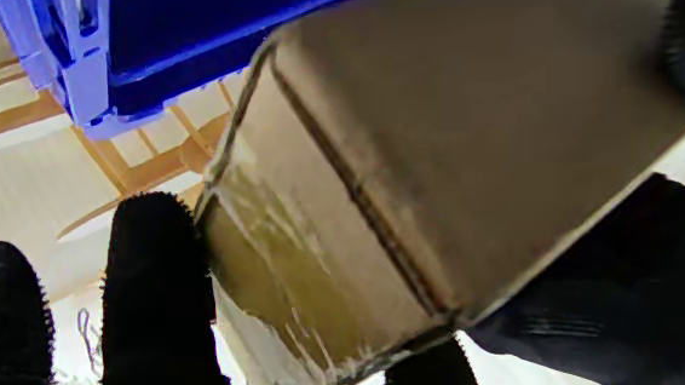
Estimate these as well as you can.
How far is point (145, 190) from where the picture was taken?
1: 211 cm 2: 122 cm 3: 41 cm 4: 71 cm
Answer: 4
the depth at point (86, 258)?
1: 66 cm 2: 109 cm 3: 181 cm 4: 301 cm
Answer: 1
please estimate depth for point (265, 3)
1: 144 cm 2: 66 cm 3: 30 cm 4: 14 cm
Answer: 3
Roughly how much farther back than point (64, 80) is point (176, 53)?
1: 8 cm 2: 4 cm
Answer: 1
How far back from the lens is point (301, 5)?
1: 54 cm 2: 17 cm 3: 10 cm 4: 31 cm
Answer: 4
